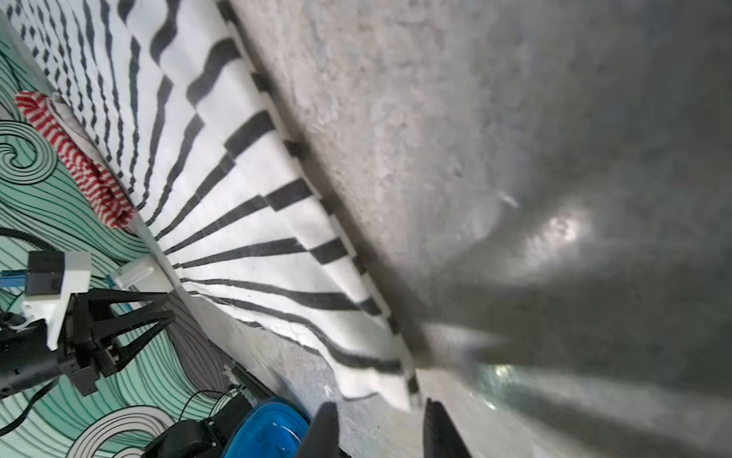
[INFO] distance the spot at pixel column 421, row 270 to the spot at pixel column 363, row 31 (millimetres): 52
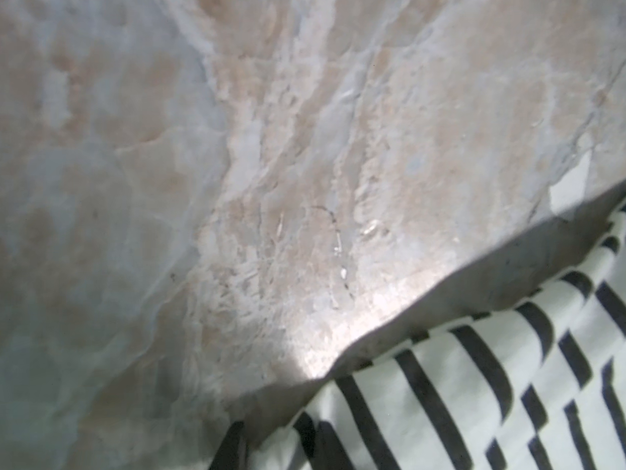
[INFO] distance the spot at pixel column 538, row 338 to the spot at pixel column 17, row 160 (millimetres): 137
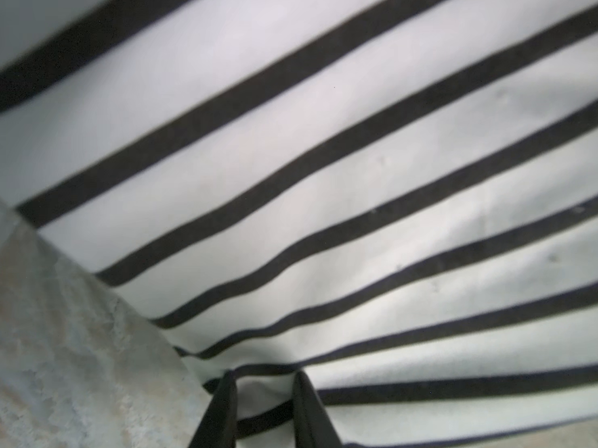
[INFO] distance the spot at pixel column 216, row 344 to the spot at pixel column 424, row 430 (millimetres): 78
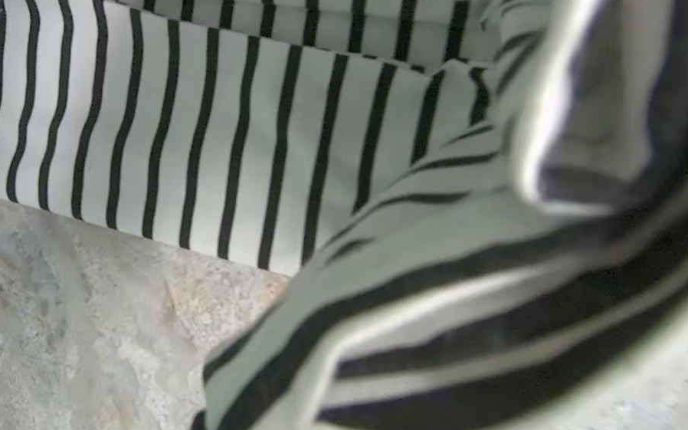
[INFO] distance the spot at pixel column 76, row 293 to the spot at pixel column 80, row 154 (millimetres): 66
